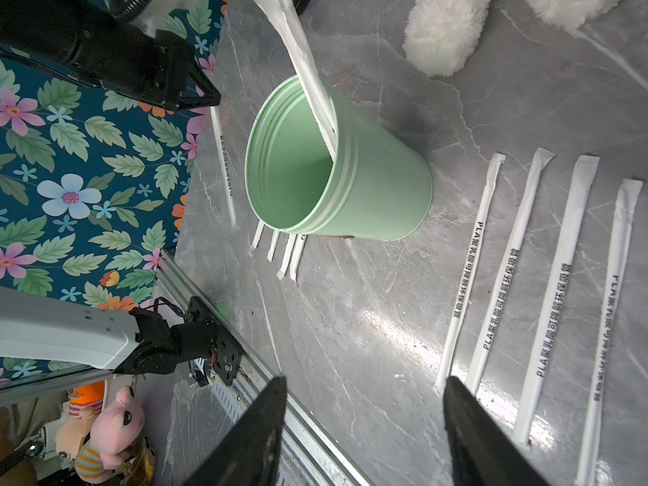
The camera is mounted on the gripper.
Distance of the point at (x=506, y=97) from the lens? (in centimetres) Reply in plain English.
In camera coordinates, the point at (x=506, y=97) has a depth of 23.6 cm.
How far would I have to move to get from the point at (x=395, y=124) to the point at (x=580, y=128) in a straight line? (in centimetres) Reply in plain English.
The Euclidean distance from the point at (x=395, y=124) to the point at (x=580, y=128) measures 17.5 cm.
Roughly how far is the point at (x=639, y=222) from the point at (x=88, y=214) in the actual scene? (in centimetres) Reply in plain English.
The point at (x=639, y=222) and the point at (x=88, y=214) are 88.7 cm apart.
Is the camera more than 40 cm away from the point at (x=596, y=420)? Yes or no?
no
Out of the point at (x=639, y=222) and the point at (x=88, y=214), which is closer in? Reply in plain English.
The nearer to the camera, of the point at (x=639, y=222) and the point at (x=88, y=214), is the point at (x=639, y=222).
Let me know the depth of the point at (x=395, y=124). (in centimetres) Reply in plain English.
Judging by eye, the point at (x=395, y=124) is 31.5 cm from the camera.
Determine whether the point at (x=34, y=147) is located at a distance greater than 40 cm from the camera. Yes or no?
yes
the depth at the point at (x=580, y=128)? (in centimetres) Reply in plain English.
Looking through the camera, the point at (x=580, y=128) is about 19.8 cm away.
